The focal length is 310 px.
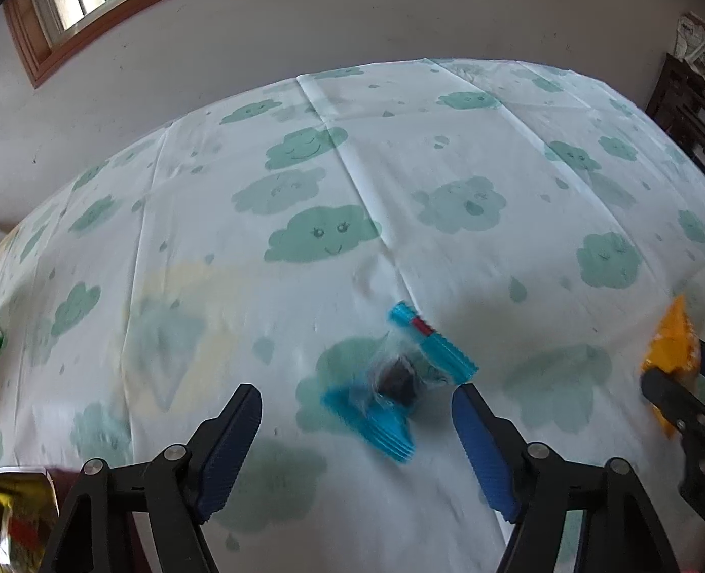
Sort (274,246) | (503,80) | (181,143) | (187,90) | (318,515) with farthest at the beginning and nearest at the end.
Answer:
(187,90), (503,80), (181,143), (274,246), (318,515)

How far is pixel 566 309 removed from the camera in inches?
5.58

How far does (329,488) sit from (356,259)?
115mm

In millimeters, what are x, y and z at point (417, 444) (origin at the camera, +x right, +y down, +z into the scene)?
(27, 66, 118)

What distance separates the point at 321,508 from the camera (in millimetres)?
106

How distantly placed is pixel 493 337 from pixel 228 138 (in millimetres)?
276

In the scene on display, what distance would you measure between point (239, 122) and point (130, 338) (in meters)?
0.23

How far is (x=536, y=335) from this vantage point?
0.447ft

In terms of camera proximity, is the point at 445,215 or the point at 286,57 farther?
the point at 286,57

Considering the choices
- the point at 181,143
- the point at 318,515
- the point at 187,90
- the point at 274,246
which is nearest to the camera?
the point at 318,515

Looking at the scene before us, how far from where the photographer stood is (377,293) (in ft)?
0.51

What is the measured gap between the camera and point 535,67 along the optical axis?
345 millimetres

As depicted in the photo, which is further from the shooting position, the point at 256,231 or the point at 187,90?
the point at 187,90

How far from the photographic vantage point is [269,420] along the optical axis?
0.13 m

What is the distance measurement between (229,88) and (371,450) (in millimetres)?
1054

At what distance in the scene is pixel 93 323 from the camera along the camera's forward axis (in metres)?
0.17

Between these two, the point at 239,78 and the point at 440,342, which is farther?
the point at 239,78

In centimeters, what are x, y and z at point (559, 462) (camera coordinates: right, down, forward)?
(5.5, 4.6, 6.0)

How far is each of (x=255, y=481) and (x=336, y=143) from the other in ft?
0.76

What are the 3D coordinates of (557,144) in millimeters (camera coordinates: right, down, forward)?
(187, -135, 222)

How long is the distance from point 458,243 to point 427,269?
0.03m

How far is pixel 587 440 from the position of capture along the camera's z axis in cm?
10.5

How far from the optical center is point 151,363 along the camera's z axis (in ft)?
0.48
